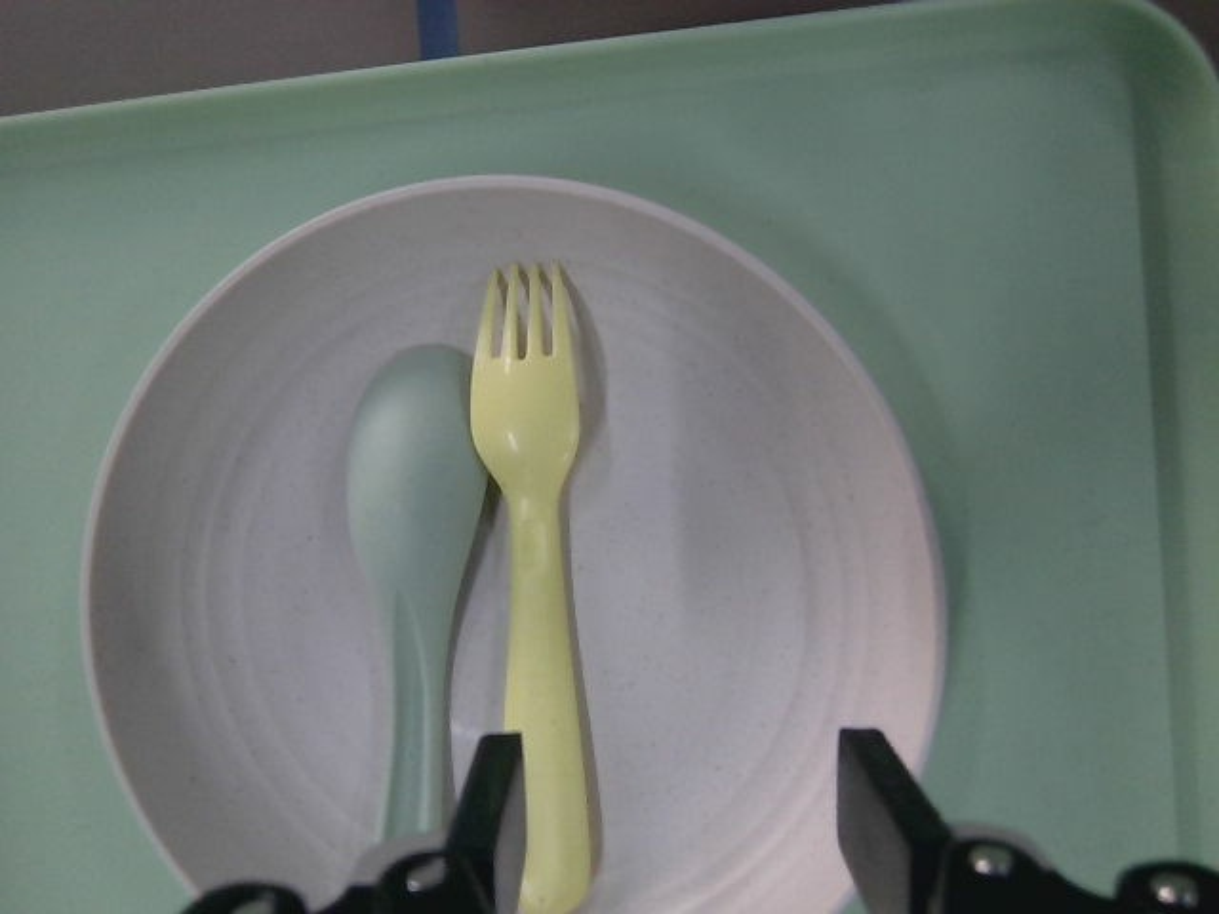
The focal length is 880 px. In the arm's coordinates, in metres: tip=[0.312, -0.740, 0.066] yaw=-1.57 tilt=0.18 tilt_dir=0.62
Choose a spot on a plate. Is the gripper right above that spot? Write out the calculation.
Plate: pixel (759, 591)
Where the gripper would land: (690, 701)
Error right in the picture ≈ 0.018 m
Error up in the picture ≈ 0.028 m
Picture right, in the arm's axes = (cos(yaw), sin(yaw)) = (cos(-1.57), sin(-1.57)) = (0.001, -1.000)
Picture up, in the arm's axes = (-sin(yaw), cos(yaw)) = (1.000, 0.001)
Move = error right × picture right + error up × picture up = 0.018 × (0.001, -1.000) + 0.028 × (1.000, 0.001) = (0.028, -0.018) m
Target = tip + move = (0.312, -0.740) + (0.028, -0.018) = (0.340, -0.758) m
Distance to move = √(0.028² + (-0.018)²) = 0.033 m
Lined up (within 0.02 m)? 0.033 ≥ 0.02, so no
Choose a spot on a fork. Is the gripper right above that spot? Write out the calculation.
Fork: pixel (522, 381)
Where the gripper would land: (690, 701)
Error right in the picture ≈ -0.037 m
Error up in the picture ≈ 0.080 m
Picture right, in the arm's axes = (cos(yaw), sin(yaw)) = (cos(-1.57), sin(-1.57)) = (0.001, -1.000)
Picture up, in the arm's axes = (-sin(yaw), cos(yaw)) = (1.000, 0.001)
Move = error right × picture right + error up × picture up = -0.037 × (0.001, -1.000) + 0.080 × (1.000, 0.001) = (0.080, 0.037) m
Target = tip + move = (0.312, -0.740) + (0.080, 0.037) = (0.392, -0.703) m
Distance to move = √(0.080² + 0.037²) = 0.088 m
Lined up (within 0.02 m)? 0.088 ≥ 0.02, so no
